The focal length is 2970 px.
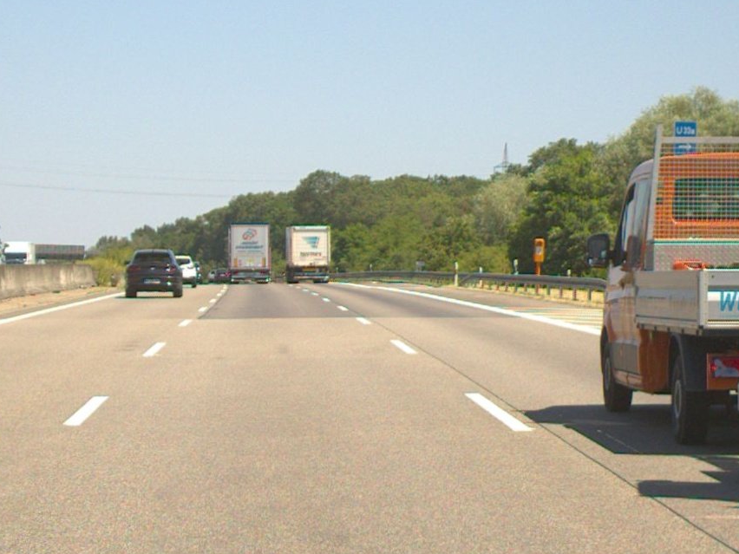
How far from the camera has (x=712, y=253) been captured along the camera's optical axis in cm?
2290

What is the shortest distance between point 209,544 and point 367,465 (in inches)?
206

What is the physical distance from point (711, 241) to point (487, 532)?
25.2 feet

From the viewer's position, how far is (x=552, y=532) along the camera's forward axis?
15676 mm

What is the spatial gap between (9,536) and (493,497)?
3682 millimetres

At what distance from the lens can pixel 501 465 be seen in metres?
20.5

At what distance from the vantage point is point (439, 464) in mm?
20553

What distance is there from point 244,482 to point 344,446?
3167 mm

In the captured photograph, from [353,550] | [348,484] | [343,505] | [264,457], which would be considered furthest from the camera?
[264,457]

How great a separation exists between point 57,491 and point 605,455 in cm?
485

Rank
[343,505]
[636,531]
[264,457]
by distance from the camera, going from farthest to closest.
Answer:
1. [264,457]
2. [343,505]
3. [636,531]

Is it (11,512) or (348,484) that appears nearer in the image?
(11,512)

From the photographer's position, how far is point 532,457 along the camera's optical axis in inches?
829

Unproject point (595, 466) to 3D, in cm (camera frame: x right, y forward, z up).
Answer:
(153, 2017, -127)

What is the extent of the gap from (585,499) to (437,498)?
0.88 meters

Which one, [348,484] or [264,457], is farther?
[264,457]

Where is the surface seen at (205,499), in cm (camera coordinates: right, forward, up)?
(-97, 1754, -131)

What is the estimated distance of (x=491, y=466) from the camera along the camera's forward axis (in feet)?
66.2

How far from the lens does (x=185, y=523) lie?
53.1 ft

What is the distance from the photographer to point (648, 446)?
73.9 ft

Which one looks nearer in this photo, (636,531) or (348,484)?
(636,531)

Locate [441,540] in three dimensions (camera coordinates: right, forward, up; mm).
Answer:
(367, 15314, -1347)

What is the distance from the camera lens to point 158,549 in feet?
48.6
